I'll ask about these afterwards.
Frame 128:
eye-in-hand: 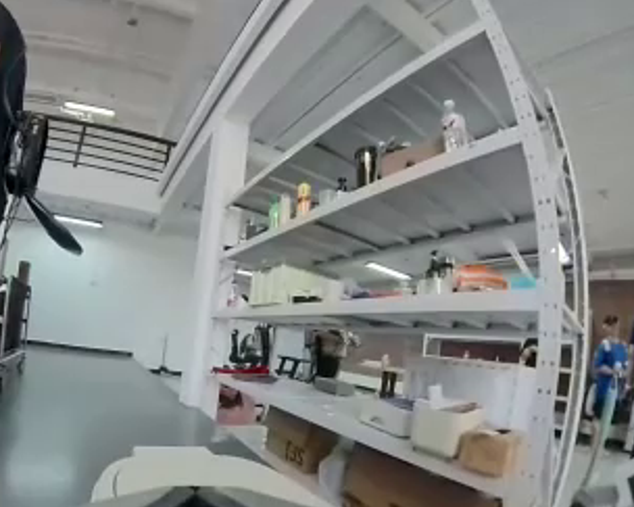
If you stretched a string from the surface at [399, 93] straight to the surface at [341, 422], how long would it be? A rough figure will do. 1.2 meters
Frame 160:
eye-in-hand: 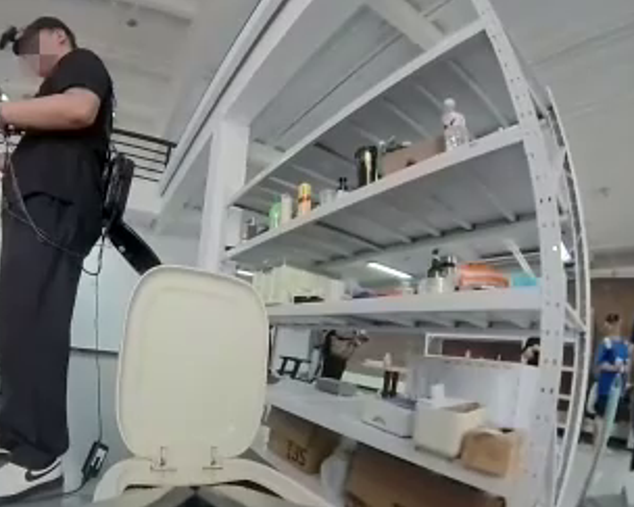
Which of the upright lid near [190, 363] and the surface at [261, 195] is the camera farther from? the surface at [261, 195]
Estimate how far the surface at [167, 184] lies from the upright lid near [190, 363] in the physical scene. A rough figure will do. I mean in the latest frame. 3.8 meters
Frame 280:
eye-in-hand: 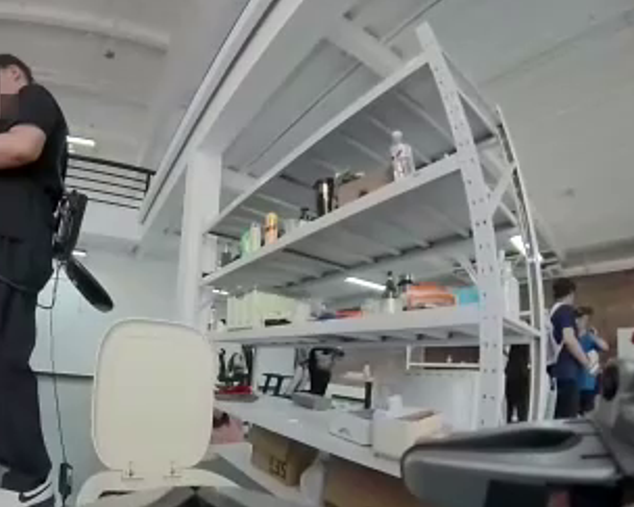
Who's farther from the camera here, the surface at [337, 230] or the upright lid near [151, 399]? the surface at [337, 230]
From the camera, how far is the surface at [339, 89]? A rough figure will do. 2.3 meters
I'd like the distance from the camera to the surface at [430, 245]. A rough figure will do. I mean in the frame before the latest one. 1.6 meters
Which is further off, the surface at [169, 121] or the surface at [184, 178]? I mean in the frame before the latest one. the surface at [169, 121]
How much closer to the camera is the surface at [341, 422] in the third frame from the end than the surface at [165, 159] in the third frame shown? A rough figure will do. 1.9 meters
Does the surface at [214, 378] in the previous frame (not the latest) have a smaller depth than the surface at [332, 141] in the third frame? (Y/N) Y
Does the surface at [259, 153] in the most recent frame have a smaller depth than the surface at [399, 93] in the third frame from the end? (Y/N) N
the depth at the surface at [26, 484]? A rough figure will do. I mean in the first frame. 0.5 meters
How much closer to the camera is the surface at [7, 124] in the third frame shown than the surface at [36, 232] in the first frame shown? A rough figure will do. 2.6 meters
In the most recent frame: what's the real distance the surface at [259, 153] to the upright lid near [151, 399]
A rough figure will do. 2.8 meters
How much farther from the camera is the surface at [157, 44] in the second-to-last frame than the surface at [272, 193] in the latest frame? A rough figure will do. 2.8 meters
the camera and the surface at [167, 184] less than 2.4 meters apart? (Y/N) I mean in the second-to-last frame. N
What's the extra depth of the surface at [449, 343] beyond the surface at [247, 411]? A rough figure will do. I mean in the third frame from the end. 3.6 meters
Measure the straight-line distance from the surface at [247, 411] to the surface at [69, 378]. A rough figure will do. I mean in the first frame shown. 1.5 meters
